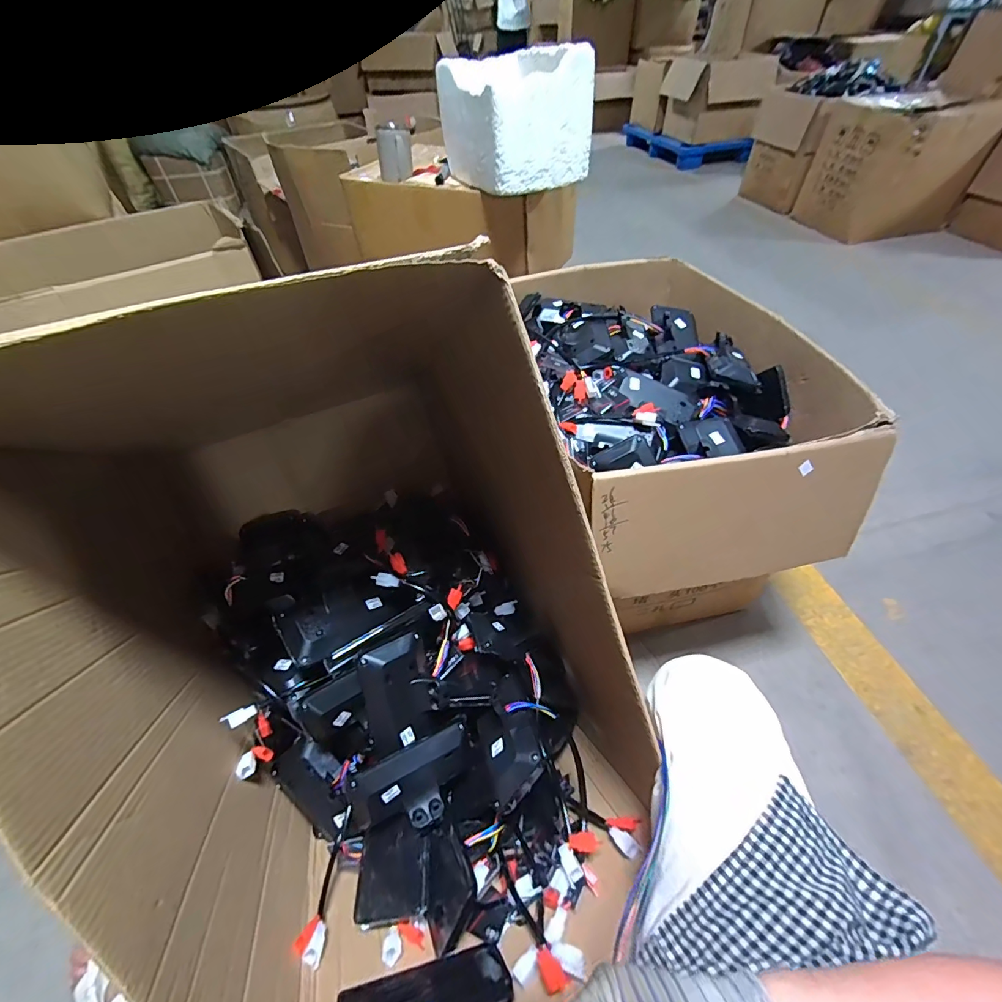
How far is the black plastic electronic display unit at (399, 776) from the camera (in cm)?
57.6
